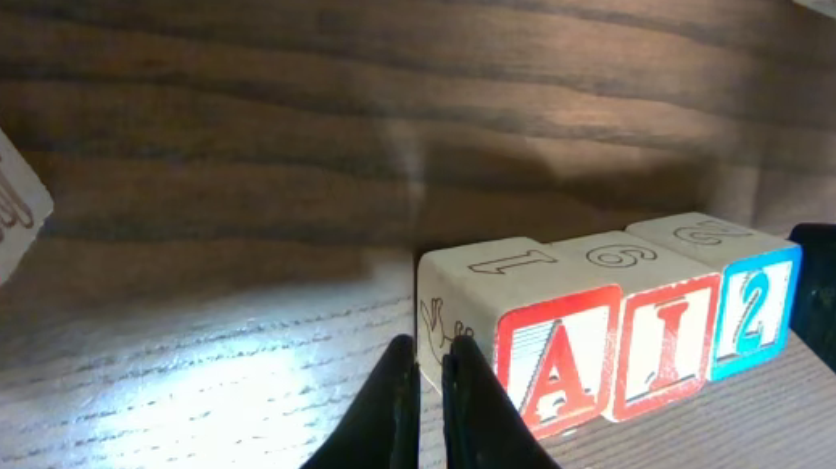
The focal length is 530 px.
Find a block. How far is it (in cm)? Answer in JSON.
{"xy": [754, 258], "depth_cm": 11.9}
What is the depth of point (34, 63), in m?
0.08
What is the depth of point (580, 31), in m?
0.12
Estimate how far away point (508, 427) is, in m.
0.07
